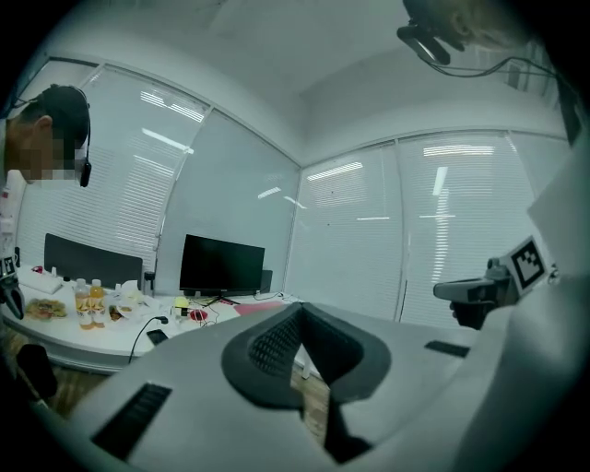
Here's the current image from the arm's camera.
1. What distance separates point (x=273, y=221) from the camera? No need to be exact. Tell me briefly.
Looking through the camera, point (x=273, y=221) is about 146 cm away.
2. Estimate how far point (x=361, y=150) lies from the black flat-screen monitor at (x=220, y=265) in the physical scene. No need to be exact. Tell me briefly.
The real-world distance between the black flat-screen monitor at (x=220, y=265) and point (x=361, y=150) is approximately 169 cm.
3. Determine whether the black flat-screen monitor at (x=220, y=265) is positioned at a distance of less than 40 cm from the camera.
no
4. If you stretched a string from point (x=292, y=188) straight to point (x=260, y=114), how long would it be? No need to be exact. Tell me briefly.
Point (x=260, y=114) lies at a distance from point (x=292, y=188) of about 97 cm.
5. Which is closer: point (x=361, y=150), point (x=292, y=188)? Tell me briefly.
Between point (x=361, y=150) and point (x=292, y=188), the one closer to the camera is point (x=361, y=150).
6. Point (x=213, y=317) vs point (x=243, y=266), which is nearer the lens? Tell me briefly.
Between point (x=213, y=317) and point (x=243, y=266), the one closer to the camera is point (x=213, y=317).
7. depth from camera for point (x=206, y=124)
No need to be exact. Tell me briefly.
Point (x=206, y=124) is at a depth of 89 cm.
